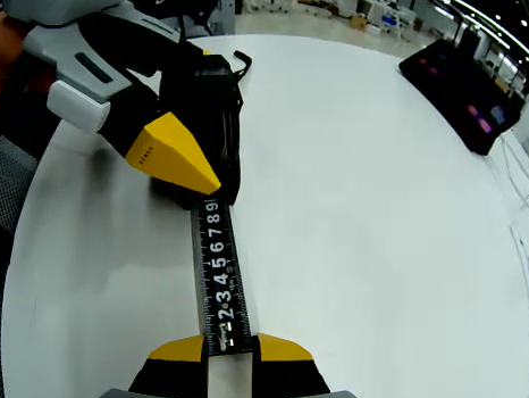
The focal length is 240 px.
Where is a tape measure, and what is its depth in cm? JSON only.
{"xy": [221, 301], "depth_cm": 11.5}
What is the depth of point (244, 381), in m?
0.114
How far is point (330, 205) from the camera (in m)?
0.167
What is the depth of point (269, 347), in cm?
8.9
